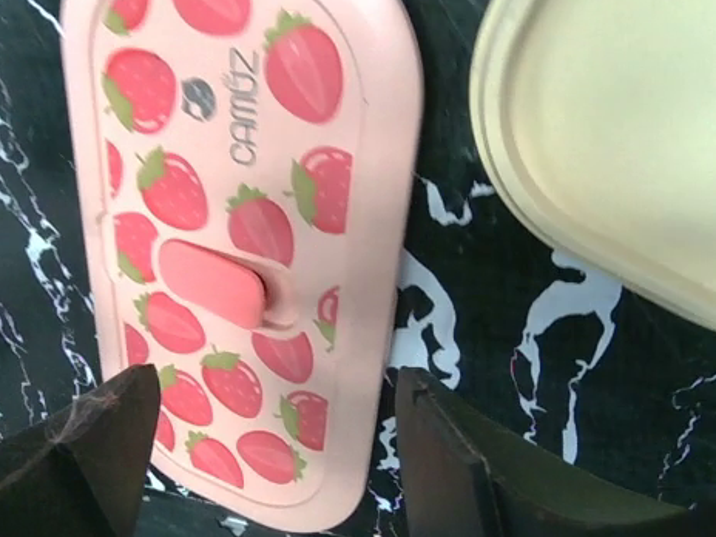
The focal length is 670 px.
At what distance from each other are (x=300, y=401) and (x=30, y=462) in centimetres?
11.6

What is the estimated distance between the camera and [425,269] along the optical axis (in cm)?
17.3

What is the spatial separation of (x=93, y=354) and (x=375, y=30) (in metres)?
0.167

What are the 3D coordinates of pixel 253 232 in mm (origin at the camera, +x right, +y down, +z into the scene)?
(-28, -9, 177)

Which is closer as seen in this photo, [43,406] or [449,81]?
[449,81]

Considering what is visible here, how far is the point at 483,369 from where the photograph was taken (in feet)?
0.584

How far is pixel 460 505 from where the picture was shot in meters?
0.086

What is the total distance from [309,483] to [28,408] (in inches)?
5.87

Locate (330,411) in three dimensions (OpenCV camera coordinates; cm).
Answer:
(-0.8, 4.1, 19.2)

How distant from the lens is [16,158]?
218mm

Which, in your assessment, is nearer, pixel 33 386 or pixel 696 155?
pixel 696 155

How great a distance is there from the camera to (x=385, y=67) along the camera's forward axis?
0.146 metres

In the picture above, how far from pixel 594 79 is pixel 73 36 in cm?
13.0

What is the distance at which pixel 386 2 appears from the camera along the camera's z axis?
0.465ft

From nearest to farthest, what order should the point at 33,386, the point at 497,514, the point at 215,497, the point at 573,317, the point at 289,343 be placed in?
the point at 497,514, the point at 573,317, the point at 289,343, the point at 215,497, the point at 33,386

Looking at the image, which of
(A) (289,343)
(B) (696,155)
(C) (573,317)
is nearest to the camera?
(B) (696,155)

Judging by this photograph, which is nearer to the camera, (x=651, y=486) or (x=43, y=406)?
(x=651, y=486)

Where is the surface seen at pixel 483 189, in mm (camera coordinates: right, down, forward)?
(29, -18, 158)

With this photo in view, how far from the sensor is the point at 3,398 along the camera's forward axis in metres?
0.287

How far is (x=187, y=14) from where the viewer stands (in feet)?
0.523

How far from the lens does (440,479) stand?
9.9 cm

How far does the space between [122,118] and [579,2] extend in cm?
11.7

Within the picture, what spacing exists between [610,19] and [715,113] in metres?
0.026
